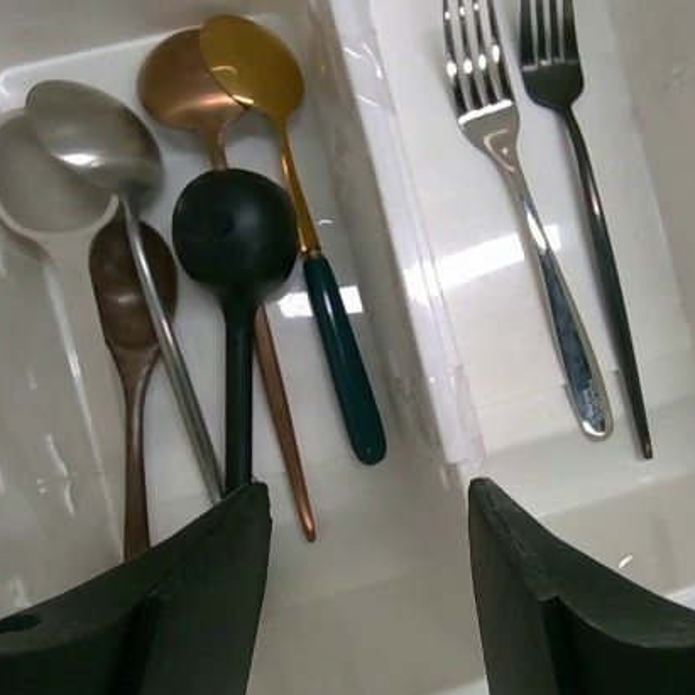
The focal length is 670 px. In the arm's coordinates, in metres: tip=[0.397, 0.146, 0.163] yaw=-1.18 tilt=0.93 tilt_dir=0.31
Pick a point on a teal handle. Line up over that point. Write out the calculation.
Teal handle: pixel (357, 399)
Going straight down, the gripper lands at: (347, 472)
Error right in the image ≈ 0.004 m
Error up in the image ≈ 0.029 m
Image right, in the arm's axes = (cos(yaw), sin(yaw)) = (cos(-1.18), sin(-1.18)) = (0.381, -0.925)
Image up, in the arm's axes = (-sin(yaw), cos(yaw)) = (0.925, 0.381)
Move = error right × image right + error up × image up = 0.004 × (0.381, -0.925) + 0.029 × (0.925, 0.381) = (0.028, 0.007) m
Goal = tip + move = (0.397, 0.146) + (0.028, 0.007) = (0.425, 0.153) m
Distance to move = √(0.028² + 0.007²) = 0.029 m
Lined up before the move (within 0.02 m)? 0.029 ≥ 0.02, so no
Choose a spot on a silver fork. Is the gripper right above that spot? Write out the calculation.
Silver fork: pixel (487, 115)
Going straight down, the gripper lands at: (347, 472)
Error right in the image ≈ 0.060 m
Error up in the image ≈ 0.148 m
Image right, in the arm's axes = (cos(yaw), sin(yaw)) = (cos(-1.18), sin(-1.18)) = (0.381, -0.925)
Image up, in the arm's axes = (-sin(yaw), cos(yaw)) = (0.925, 0.381)
Move = error right × image right + error up × image up = 0.060 × (0.381, -0.925) + 0.148 × (0.925, 0.381) = (0.160, 0.001) m
Goal = tip + move = (0.397, 0.146) + (0.160, 0.001) = (0.557, 0.147) m
Distance to move = √(0.160² + 0.001²) = 0.160 m
Lined up (within 0.02 m)? 0.160 ≥ 0.02, so no
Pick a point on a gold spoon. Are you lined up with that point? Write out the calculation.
Gold spoon: pixel (183, 98)
Going straight down, the gripper lands at: (347, 472)
Error right in the image ≈ -0.061 m
Error up in the image ≈ 0.143 m
Image right, in the arm's axes = (cos(yaw), sin(yaw)) = (cos(-1.18), sin(-1.18)) = (0.381, -0.925)
Image up, in the arm's axes = (-sin(yaw), cos(yaw)) = (0.925, 0.381)
Move = error right × image right + error up × image up = -0.061 × (0.381, -0.925) + 0.143 × (0.925, 0.381) = (0.109, 0.111) m
Goal = tip + move = (0.397, 0.146) + (0.109, 0.111) = (0.506, 0.257) m
Distance to move = √(0.109² + 0.111²) = 0.156 m
Lined up (within 0.02 m)? 0.156 ≥ 0.02, so no
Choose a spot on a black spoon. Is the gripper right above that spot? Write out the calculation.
Black spoon: pixel (237, 227)
Going straight down, the gripper lands at: (347, 472)
Error right in the image ≈ -0.039 m
Error up in the image ≈ 0.089 m
Image right, in the arm's axes = (cos(yaw), sin(yaw)) = (cos(-1.18), sin(-1.18)) = (0.381, -0.925)
Image up, in the arm's axes = (-sin(yaw), cos(yaw)) = (0.925, 0.381)
Move = error right × image right + error up × image up = -0.039 × (0.381, -0.925) + 0.089 × (0.925, 0.381) = (0.067, 0.070) m
Goal = tip + move = (0.397, 0.146) + (0.067, 0.070) = (0.464, 0.216) m
Distance to move = √(0.067² + 0.070²) = 0.097 m
Lined up (within 0.02 m)? 0.097 ≥ 0.02, so no
